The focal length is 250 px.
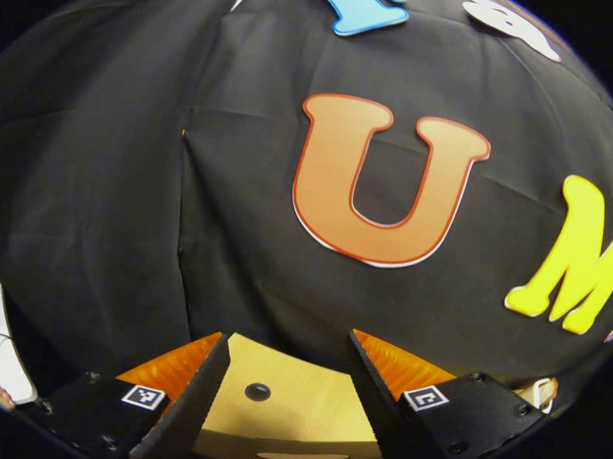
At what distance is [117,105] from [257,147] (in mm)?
337

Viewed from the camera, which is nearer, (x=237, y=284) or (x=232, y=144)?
(x=232, y=144)

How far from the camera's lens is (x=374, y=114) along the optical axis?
33.3 cm

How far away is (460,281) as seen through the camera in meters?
0.321

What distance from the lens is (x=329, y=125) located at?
1.201 ft

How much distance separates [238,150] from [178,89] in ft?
0.795

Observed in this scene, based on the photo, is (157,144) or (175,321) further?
(175,321)

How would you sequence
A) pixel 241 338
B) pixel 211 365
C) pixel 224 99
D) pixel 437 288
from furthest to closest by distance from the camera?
pixel 241 338 > pixel 224 99 > pixel 437 288 > pixel 211 365

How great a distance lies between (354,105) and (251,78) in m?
0.231

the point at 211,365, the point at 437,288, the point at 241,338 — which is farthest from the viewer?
the point at 241,338

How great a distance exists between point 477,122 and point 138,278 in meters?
0.811

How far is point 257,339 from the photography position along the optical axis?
22.66 inches

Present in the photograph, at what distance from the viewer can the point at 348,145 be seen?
359 millimetres

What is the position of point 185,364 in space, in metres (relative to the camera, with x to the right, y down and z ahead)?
(-0.059, 0.076, 0.092)

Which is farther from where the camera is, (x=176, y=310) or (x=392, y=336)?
(x=176, y=310)

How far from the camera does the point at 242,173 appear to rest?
17.13 inches

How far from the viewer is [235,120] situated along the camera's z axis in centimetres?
42.2

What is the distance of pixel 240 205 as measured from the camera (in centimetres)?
44.8

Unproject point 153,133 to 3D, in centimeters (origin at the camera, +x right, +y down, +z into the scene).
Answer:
(-32.9, -24.2, 41.3)

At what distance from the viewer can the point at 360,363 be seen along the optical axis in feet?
0.364

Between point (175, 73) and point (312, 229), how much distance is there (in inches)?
19.57

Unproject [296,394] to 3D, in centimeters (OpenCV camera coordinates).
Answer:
(-1.5, 39.6, 40.3)

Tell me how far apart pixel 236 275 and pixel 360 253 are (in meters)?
0.308
